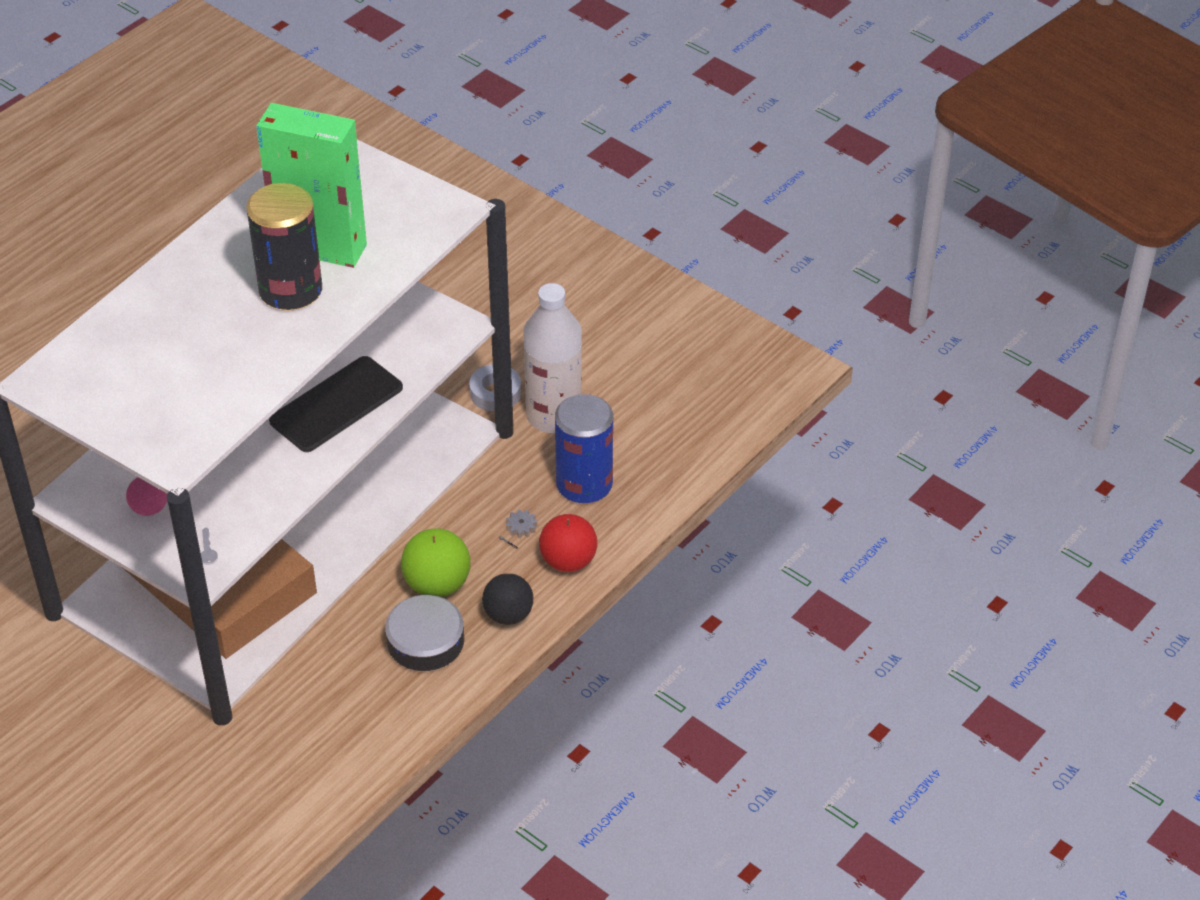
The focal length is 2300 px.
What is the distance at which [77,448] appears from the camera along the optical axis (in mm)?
2717

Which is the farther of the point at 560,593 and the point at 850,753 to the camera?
the point at 850,753

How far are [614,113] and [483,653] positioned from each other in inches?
73.90

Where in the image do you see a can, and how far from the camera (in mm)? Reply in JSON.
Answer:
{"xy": [584, 448], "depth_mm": 2585}

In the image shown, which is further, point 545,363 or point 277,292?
point 545,363

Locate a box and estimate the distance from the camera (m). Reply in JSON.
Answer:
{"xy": [320, 171], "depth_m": 2.316}

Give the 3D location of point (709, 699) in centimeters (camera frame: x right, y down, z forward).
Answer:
(15.7, 35.8, 330.1)

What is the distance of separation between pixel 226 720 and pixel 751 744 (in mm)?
1018

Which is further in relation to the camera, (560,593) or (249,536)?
(560,593)

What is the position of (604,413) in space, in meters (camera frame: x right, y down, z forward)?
(0.005, -0.041, 2.590)

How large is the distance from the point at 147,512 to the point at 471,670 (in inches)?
15.35

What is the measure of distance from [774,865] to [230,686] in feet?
3.122

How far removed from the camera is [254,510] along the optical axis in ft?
7.910

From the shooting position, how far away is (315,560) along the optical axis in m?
2.594

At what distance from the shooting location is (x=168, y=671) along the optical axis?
8.163 ft

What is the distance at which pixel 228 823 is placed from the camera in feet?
7.759

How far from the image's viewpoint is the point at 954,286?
3.882 m

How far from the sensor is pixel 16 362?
281.3 centimetres

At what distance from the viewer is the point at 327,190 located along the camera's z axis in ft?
7.652
